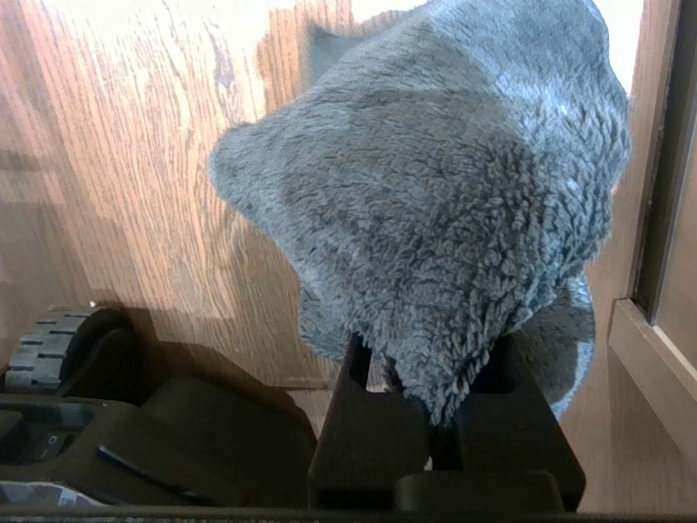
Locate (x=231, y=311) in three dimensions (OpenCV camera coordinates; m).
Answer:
(-0.130, 0.056, 0.538)

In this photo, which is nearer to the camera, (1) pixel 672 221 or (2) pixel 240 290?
(1) pixel 672 221

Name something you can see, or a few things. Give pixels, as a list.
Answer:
- cloth (438, 189)

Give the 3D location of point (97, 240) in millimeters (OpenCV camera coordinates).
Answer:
(-265, -22, 517)

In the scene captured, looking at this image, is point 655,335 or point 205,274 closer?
point 655,335

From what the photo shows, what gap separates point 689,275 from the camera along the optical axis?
36.0 centimetres

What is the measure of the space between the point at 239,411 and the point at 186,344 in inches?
4.00

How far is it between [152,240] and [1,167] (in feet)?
0.521

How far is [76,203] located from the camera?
19.71 inches

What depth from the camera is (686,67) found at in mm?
340

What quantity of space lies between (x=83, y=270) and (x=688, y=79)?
23.73 inches

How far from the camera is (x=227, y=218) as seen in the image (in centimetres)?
49.0

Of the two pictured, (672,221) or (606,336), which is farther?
(606,336)

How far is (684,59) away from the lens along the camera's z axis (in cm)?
34.1

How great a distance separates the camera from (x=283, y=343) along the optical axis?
0.550 meters

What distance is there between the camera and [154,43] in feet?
1.390

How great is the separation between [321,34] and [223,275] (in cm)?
26.4

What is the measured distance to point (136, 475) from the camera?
356mm
